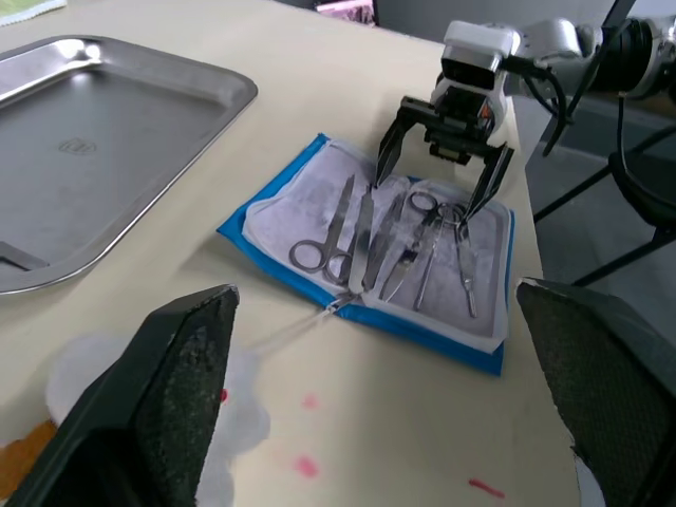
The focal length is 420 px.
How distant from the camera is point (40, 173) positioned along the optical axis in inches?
11.49

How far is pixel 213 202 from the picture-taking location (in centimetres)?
29.5

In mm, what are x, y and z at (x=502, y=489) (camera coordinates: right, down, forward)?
(73, 105, 184)

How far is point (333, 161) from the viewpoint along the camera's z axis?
351mm

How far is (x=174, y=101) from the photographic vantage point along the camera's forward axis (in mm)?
397

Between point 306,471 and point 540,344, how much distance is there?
0.415 ft

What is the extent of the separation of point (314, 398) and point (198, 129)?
26.4cm

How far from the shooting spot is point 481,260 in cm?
29.2

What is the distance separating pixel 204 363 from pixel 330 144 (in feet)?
1.013

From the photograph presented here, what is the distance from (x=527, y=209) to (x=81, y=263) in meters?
0.326

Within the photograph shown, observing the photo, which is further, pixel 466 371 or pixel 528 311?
pixel 466 371

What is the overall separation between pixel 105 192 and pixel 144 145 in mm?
67

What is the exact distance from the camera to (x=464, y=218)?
0.319 metres

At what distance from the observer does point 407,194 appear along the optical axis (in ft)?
1.101

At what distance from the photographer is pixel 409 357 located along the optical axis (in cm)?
22.6

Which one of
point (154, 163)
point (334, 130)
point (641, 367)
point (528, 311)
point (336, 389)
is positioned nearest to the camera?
point (641, 367)

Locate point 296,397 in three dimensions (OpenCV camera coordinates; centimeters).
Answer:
(-2.0, 7.0, 20.1)

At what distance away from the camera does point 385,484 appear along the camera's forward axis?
0.179 metres

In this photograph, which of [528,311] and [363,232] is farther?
[363,232]

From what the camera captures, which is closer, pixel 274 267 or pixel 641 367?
pixel 641 367

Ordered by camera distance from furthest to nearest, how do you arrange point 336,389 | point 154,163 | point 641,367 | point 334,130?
point 334,130, point 154,163, point 336,389, point 641,367

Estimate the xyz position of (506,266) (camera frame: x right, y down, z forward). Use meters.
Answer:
(0.117, 0.009, 0.290)

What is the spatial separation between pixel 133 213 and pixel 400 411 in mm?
201
